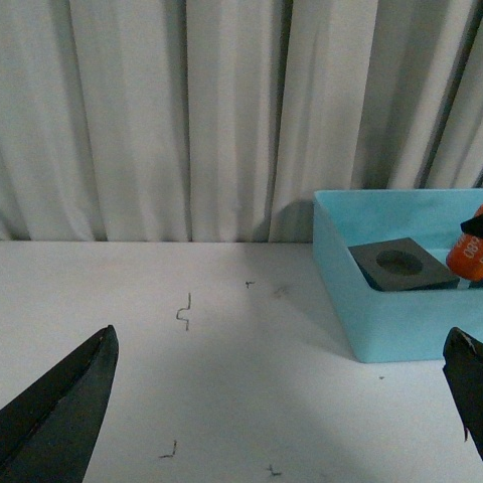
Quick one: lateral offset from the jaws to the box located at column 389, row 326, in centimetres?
right: 14.5
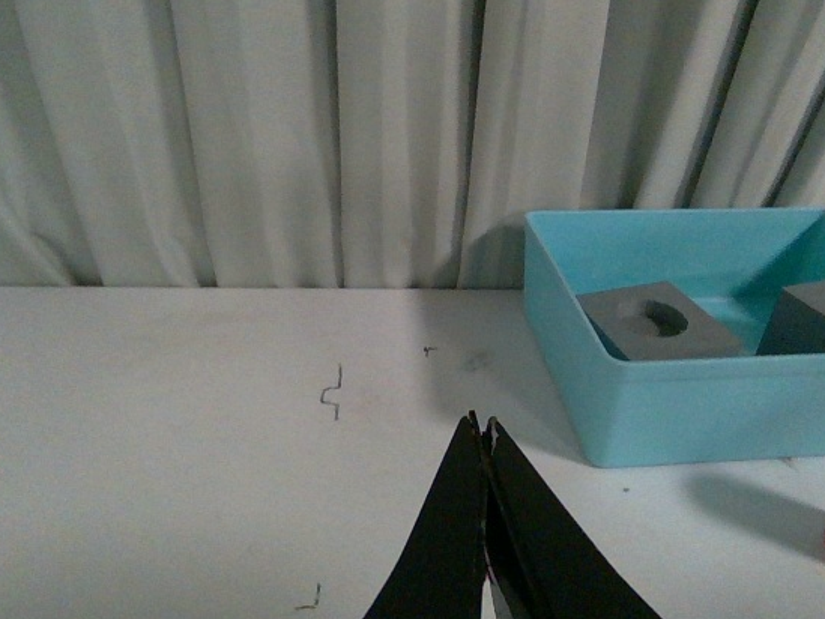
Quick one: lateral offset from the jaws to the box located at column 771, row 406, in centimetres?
right: 23.7
